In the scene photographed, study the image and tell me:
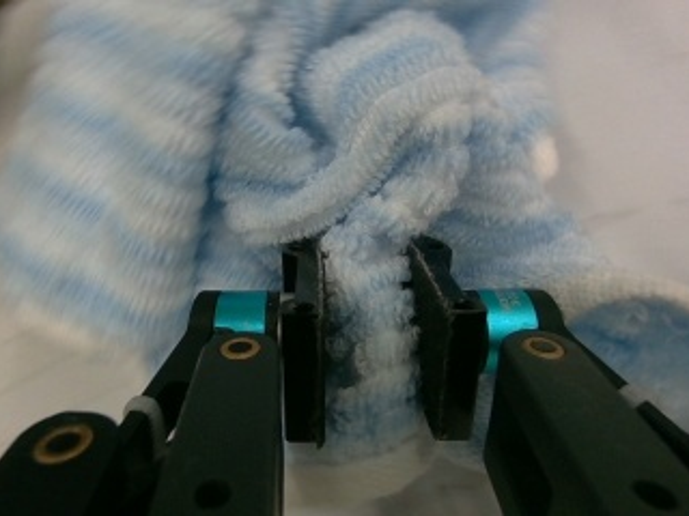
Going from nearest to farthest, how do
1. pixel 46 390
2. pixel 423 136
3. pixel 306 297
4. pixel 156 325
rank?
pixel 306 297 → pixel 423 136 → pixel 156 325 → pixel 46 390

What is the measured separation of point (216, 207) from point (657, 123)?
11.5 centimetres

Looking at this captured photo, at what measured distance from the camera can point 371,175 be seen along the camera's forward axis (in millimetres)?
107

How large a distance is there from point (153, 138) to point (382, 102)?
67 millimetres

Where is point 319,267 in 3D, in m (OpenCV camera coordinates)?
(-0.005, 0.002, 0.091)

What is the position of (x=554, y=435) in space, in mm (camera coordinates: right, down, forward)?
(24, 20, 55)

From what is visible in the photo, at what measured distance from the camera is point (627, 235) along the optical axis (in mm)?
107

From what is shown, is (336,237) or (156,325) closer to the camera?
(336,237)

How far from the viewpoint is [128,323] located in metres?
0.123

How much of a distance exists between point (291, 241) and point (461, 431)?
0.183ft

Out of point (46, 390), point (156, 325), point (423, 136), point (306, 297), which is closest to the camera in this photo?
point (306, 297)

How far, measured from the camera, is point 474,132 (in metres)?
0.103

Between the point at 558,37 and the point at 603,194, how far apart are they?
0.049 meters

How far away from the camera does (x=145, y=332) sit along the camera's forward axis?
0.405 ft

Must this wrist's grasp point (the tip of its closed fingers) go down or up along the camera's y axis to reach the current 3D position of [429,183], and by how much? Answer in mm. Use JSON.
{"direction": "up", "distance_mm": 22}

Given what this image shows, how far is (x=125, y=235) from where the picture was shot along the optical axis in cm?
12.1

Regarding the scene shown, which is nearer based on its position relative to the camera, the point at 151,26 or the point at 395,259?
the point at 395,259

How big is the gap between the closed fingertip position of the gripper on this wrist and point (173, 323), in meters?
0.052

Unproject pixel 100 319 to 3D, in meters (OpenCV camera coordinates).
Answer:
(-0.067, 0.017, 0.123)

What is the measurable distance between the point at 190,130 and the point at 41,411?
10.2 centimetres

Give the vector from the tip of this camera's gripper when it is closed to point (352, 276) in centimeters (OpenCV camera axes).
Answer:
(0.0, -0.3, -1.6)

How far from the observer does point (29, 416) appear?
5.70 inches

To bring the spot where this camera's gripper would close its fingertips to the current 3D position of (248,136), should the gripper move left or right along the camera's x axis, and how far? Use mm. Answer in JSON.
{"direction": "left", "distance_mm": 27}

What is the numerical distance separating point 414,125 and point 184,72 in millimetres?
69

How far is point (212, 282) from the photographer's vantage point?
0.132 m

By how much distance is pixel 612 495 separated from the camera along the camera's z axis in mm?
47

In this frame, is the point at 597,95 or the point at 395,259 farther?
the point at 597,95
